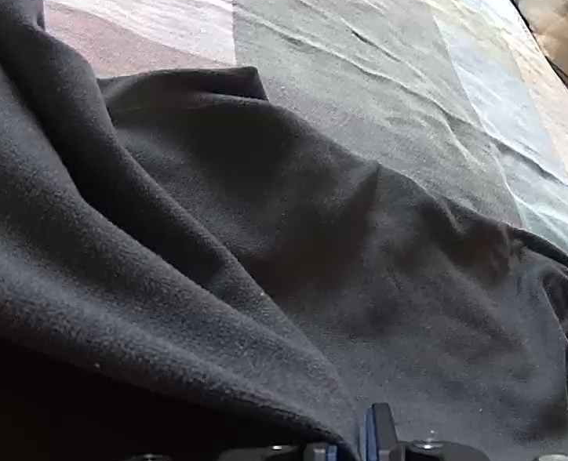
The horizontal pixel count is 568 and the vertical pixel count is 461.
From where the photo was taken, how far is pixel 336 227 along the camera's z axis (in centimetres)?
25.3

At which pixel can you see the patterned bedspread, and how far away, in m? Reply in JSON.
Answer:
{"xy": [333, 25], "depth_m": 0.398}

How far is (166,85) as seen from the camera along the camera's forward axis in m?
0.22

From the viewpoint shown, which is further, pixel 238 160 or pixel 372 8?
pixel 372 8

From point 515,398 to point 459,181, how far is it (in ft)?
0.54

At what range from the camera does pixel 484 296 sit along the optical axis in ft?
0.99

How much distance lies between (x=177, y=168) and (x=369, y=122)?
0.556ft

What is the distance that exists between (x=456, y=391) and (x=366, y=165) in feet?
0.38

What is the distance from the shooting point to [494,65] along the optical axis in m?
0.61

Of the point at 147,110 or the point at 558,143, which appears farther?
the point at 558,143

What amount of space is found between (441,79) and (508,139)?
89mm

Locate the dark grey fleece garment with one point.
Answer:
[66,221]

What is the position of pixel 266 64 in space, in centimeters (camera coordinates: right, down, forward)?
(-1.1, -9.3, 31.8)

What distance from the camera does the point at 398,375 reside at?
0.24m

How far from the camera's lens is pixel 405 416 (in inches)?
8.93

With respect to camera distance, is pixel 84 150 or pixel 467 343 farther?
pixel 467 343

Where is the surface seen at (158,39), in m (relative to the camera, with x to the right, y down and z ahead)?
(-0.064, -0.096, 0.279)

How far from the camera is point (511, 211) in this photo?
0.41 meters

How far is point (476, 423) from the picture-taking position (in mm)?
249
